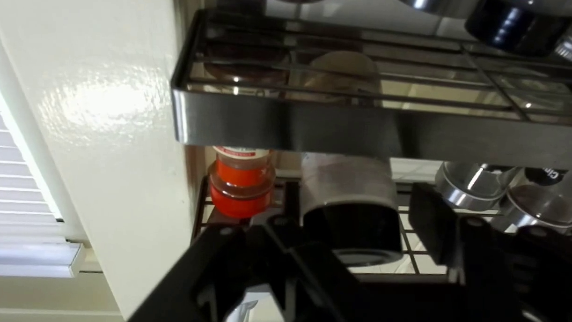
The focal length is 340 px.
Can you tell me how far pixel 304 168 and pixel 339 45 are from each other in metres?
0.075

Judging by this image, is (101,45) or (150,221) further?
(150,221)

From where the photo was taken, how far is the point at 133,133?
0.694 feet

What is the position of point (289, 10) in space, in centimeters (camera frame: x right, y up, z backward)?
(0.2, 8.2, -18.8)

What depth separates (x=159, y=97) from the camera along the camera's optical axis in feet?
0.638

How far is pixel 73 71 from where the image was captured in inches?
7.18

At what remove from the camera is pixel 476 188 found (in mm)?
231

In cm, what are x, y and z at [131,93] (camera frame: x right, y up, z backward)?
(-8.6, 3.7, -19.3)

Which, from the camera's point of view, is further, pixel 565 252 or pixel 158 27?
pixel 158 27

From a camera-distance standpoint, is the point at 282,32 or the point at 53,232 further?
the point at 53,232

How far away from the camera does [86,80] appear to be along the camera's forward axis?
0.186 meters

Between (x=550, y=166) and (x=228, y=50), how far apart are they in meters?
0.160

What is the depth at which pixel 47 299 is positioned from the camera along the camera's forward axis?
0.514 meters

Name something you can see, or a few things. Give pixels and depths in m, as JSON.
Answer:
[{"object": "black cap", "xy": [353, 230], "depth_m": 0.136}, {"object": "red-capped jar", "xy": [241, 182], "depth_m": 0.212}]

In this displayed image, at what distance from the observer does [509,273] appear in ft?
0.292

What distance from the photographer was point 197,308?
84 mm

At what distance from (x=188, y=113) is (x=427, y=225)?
0.350 ft

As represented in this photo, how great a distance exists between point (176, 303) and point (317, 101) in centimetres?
9.1
